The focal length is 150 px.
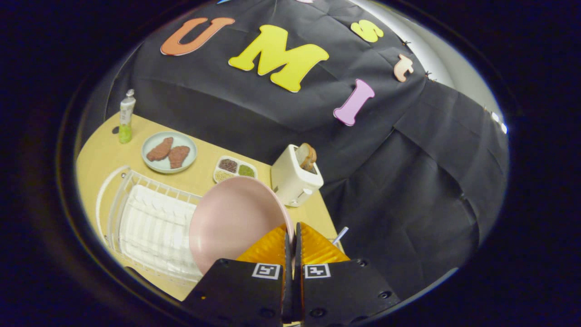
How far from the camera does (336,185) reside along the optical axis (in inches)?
42.10

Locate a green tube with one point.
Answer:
[125, 117]

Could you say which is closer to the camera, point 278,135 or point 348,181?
point 278,135

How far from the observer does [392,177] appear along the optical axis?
0.767 meters

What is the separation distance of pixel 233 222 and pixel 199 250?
0.088m

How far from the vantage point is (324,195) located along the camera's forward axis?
3.714 feet

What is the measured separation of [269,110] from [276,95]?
85 millimetres

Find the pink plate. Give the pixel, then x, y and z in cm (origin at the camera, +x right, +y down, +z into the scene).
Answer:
(232, 220), at (-9.8, 9.7, 20.0)

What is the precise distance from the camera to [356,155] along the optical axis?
91.6 cm

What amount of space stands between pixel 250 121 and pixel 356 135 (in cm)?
60.7

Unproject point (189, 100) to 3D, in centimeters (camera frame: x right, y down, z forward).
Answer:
(-44.1, -32.2, 42.9)

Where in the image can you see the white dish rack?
(150, 222)

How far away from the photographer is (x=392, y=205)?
70.3 cm

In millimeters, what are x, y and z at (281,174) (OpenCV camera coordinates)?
(-50, 33, 542)

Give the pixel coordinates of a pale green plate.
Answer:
(169, 152)

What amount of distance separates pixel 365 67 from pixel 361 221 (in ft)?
3.485

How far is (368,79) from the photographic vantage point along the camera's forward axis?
573mm

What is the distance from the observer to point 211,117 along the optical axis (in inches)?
20.83

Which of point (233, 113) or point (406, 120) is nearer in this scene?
point (233, 113)

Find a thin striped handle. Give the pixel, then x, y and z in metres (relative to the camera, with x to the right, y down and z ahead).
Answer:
(340,235), at (0.134, 0.230, 0.366)

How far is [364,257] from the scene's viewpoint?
2.247 feet

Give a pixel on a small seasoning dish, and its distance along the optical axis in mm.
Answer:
(235, 169), 545 mm
